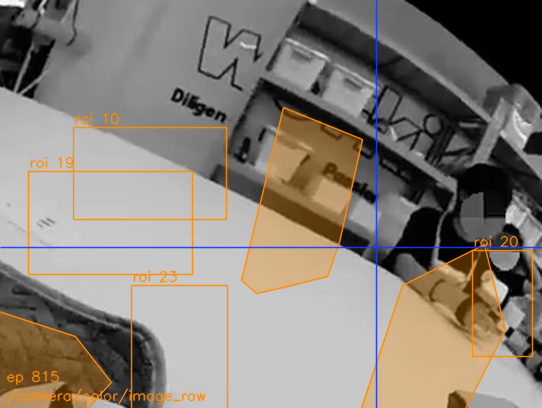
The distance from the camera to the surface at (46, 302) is 0.6 feet.
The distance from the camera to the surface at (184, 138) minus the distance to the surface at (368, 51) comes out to 1.2 feet.
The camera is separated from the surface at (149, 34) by 7.3 feet.
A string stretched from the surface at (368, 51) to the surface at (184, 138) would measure 4.9 feet.
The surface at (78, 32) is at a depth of 6.9 feet.
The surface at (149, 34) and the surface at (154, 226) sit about 7.9 feet from each other.
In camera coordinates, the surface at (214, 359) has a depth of 0.8 feet.
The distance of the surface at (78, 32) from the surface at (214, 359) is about 9.2 feet.
